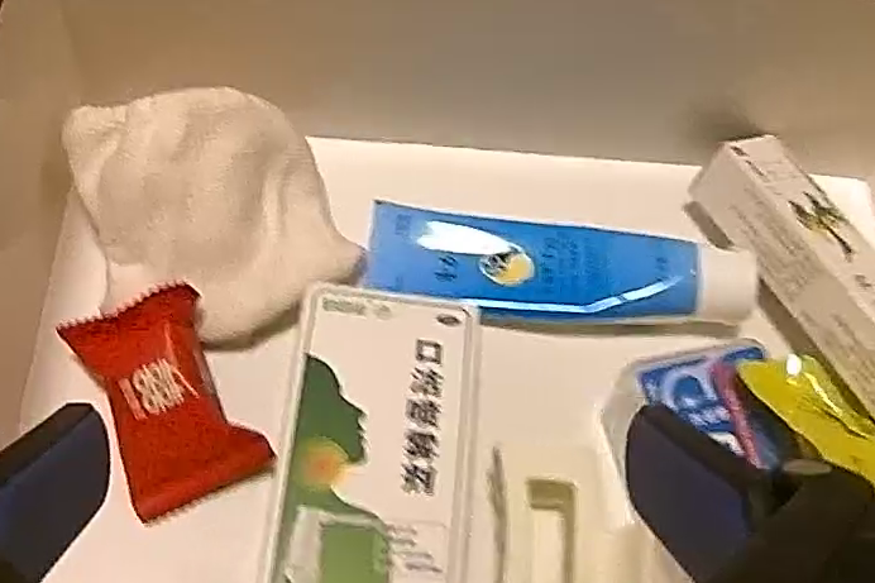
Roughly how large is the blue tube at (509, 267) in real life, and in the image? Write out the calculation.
Actual size ≈ 14.0 cm
Edge pixels: (368, 251), (754, 297)
Apparent size = √((754 − 368)² + (297 − 251)²) = 389 px
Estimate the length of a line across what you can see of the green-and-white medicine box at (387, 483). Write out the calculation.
Actual size ≈ 5.5 cm
Edge pixels: (280, 468), (471, 495)
Apparent size = √((471 − 280)² + (495 − 468)²) = 193 px
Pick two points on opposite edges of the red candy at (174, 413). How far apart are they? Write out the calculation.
Actual size ≈ 6.3 cm
Edge pixels: (128, 306), (209, 492)
Apparent size = √((209 − 128)² + (492 − 306)²) = 203 px
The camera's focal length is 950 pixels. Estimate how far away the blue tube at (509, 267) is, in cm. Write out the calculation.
Distance = focal length × actual size / apparent size = 950 × 14.0 / 389 = 34.2 cm
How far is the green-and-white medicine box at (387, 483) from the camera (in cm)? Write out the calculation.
Distance = focal length × actual size / apparent size = 950 × 5.5 / 193 = 27.1 cm
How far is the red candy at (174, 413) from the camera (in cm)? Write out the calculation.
Distance = focal length × actual size / apparent size = 950 × 6.3 / 203 = 29.5 cm
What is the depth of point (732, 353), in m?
0.292
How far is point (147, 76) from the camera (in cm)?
33.8
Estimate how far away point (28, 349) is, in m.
0.297
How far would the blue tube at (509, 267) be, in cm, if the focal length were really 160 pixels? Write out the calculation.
Distance = focal length × actual size / apparent size = 160 × 14.0 / 389 = 5.8 cm
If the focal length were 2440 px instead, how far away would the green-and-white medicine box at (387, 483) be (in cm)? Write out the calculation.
Distance = focal length × actual size / apparent size = 2440 × 5.5 / 193 = 69.5 cm
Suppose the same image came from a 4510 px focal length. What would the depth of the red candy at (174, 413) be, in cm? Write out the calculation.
Distance = focal length × actual size / apparent size = 4510 × 6.3 / 203 = 140.0 cm
